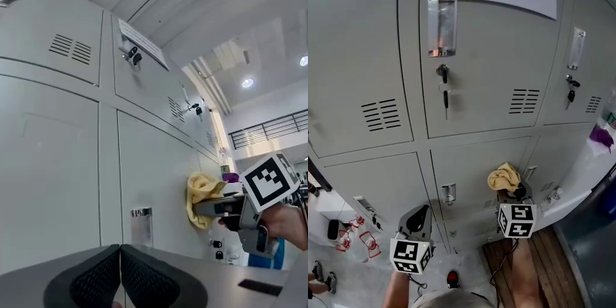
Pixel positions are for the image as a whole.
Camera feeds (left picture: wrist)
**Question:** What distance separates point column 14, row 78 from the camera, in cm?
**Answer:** 9.0 centimetres

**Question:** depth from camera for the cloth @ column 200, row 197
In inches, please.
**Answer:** 10.0 inches

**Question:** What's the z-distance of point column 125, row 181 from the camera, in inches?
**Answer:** 6.5 inches

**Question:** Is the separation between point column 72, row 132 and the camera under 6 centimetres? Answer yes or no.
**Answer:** no

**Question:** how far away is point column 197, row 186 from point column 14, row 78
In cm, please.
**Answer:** 34.1 centimetres

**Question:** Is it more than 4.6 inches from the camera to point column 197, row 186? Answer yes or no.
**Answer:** yes

